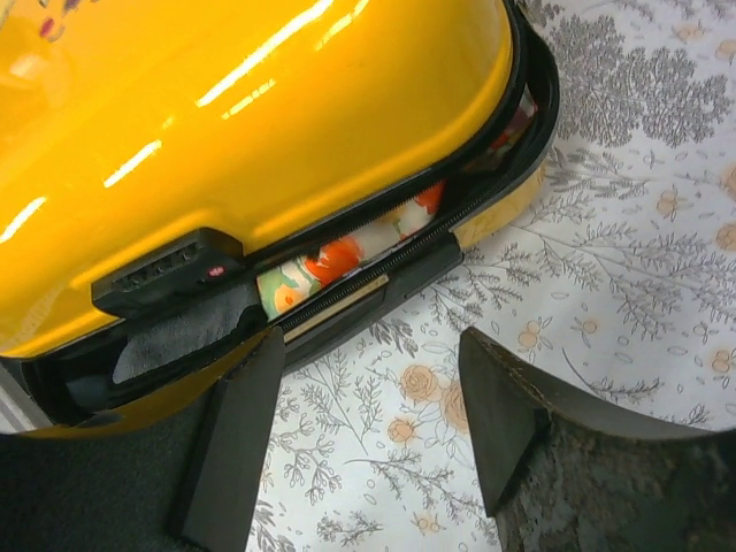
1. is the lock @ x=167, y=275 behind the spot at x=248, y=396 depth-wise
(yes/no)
yes
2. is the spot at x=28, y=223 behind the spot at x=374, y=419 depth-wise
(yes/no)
no
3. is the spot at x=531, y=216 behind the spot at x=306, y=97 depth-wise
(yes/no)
yes
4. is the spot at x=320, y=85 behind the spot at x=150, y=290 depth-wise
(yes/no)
no
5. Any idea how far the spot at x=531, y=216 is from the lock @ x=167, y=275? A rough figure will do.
approximately 255 mm
